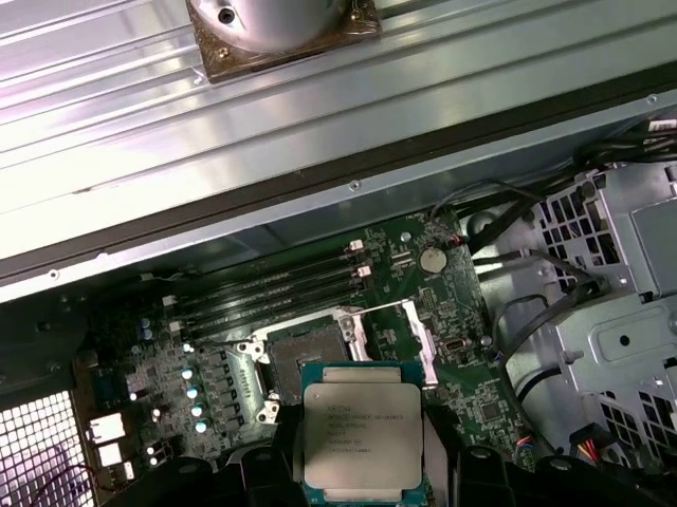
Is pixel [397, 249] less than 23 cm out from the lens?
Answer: No
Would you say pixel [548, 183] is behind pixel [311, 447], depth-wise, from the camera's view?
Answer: Yes
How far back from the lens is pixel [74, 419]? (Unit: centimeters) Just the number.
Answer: 28.6
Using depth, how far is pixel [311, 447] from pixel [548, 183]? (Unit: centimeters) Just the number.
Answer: 27.1
